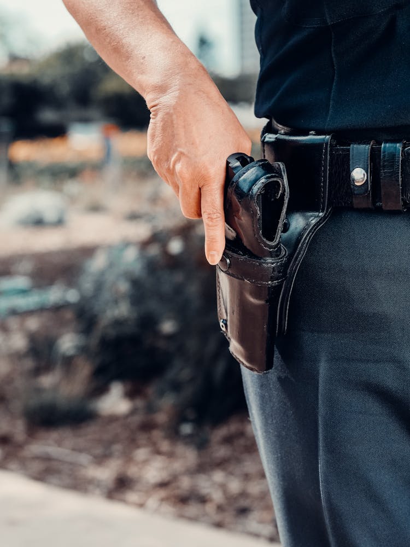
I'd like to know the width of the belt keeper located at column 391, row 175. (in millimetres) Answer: My estimate is 19 millimetres.
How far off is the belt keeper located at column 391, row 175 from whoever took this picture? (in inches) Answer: Close to 37.2 inches.
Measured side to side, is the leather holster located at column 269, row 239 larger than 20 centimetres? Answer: no
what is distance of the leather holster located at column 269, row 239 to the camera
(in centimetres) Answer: I'd estimate 98.5 centimetres.
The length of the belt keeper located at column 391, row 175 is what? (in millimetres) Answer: I'd say 59 millimetres.
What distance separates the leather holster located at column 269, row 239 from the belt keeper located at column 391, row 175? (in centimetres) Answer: Looks like 12.4 centimetres.
